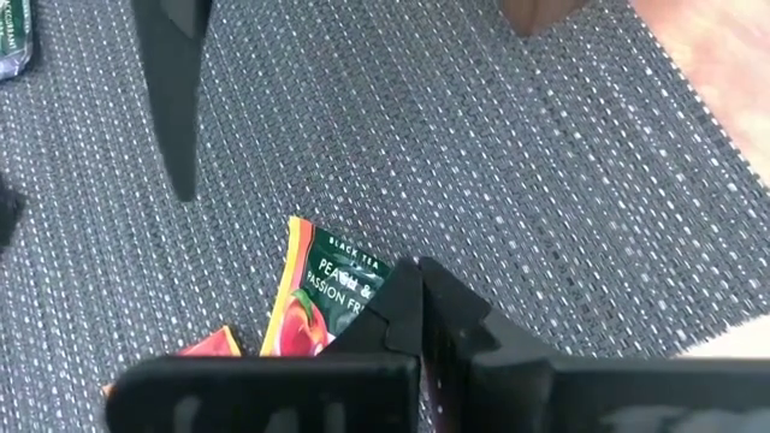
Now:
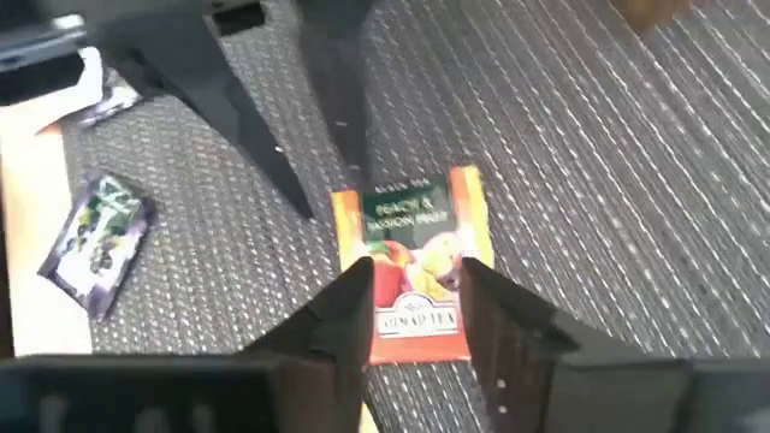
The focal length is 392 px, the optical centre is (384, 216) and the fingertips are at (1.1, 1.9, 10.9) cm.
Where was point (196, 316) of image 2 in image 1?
[70, 324]
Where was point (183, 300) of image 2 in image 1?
[54, 306]
